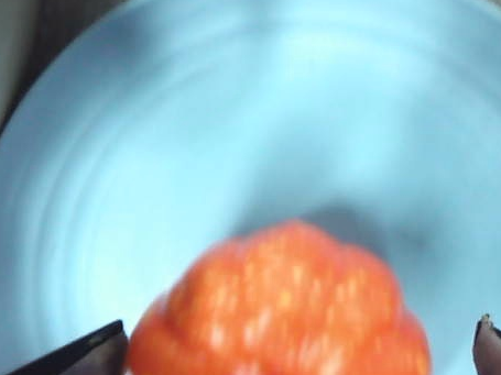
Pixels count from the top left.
How far must the jaws travel forward to reach the level of the plate located at 385,110?
Options: 12.0 cm | 5.6 cm
Answer:
5.6 cm
What's the left-right and up-down distance between where the gripper is pointing and the plate located at 385,110?
Options: 2.8 cm left, 5.2 cm down | 2.8 cm left, 5.2 cm up | 2.8 cm right, 5.2 cm down | 2.8 cm right, 5.2 cm up
Answer:
2.8 cm right, 5.2 cm up
